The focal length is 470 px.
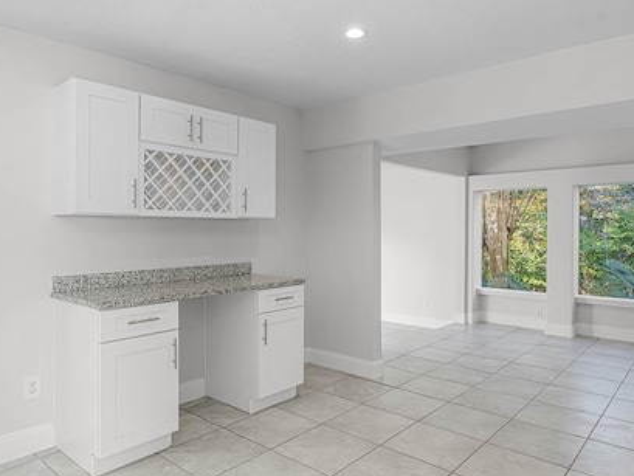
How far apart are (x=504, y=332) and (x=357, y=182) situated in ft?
10.0

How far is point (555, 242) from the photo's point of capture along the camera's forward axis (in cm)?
567

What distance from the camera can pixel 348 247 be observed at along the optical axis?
14.2 ft

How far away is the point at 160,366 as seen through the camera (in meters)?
2.74

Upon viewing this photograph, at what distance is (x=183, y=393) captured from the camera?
3578 millimetres

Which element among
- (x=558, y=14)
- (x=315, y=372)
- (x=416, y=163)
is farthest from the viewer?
(x=416, y=163)

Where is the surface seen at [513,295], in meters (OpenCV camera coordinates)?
(2.61, 0.76, 6.26)

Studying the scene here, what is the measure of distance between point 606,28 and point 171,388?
3247 mm

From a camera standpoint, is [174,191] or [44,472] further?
[174,191]

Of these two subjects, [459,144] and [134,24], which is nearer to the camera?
[134,24]

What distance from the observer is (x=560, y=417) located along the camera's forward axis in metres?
3.25

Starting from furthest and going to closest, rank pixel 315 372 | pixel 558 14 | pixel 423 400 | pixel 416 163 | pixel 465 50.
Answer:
pixel 416 163 → pixel 315 372 → pixel 423 400 → pixel 465 50 → pixel 558 14

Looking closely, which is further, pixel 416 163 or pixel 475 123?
pixel 416 163

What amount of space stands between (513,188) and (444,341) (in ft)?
7.32

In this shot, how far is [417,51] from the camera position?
3032 mm

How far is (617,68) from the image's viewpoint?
2.77m

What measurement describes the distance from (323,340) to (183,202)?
200 centimetres

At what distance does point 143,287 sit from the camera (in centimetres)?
318

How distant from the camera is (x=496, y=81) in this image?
10.7ft

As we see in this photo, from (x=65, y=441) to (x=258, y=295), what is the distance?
1.40 metres

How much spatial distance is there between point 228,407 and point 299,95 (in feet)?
8.41

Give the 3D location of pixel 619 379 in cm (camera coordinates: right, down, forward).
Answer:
(261, 122, 408)

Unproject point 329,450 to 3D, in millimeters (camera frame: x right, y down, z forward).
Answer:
(74, 1239, 2796)
